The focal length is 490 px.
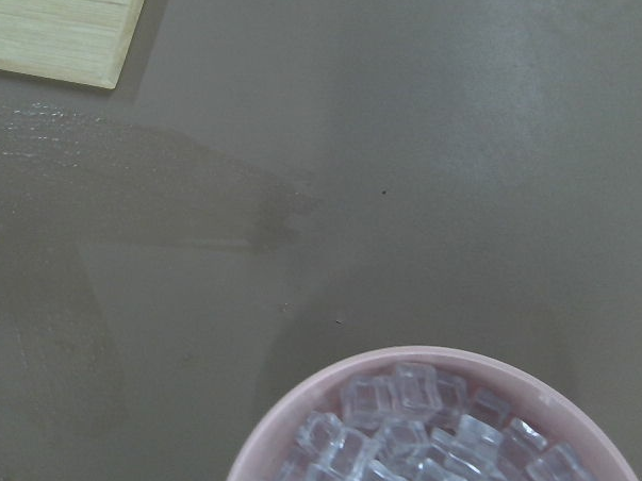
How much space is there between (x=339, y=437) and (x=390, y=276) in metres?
0.12

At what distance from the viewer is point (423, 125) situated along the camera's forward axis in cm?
35.4

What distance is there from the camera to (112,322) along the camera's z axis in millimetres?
363

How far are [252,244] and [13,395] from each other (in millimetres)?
210

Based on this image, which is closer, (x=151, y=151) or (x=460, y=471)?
(x=460, y=471)

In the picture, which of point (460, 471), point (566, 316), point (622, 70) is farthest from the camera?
point (622, 70)

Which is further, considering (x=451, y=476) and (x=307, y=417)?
(x=307, y=417)

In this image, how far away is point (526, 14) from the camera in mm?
356

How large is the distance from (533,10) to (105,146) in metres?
0.34

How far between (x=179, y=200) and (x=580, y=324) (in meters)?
0.29

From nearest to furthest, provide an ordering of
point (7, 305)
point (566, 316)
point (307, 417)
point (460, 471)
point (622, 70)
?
point (460, 471)
point (307, 417)
point (566, 316)
point (622, 70)
point (7, 305)

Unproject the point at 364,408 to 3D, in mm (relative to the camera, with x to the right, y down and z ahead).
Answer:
(24, 92, 269)

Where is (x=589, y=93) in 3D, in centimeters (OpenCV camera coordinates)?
(18.7, -10.3, 33.9)

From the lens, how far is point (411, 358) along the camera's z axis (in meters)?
0.25

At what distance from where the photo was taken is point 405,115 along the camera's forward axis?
1.171ft

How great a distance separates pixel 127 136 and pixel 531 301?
0.32 meters

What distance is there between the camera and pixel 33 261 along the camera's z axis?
0.38m

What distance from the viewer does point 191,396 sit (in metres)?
0.34

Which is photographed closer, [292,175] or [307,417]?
[307,417]

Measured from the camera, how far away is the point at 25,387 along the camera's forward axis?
36.5 cm

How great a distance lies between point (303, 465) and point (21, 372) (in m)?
0.23

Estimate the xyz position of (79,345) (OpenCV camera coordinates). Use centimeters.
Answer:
(-17.8, 7.7, 36.4)

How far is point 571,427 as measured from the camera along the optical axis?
227mm
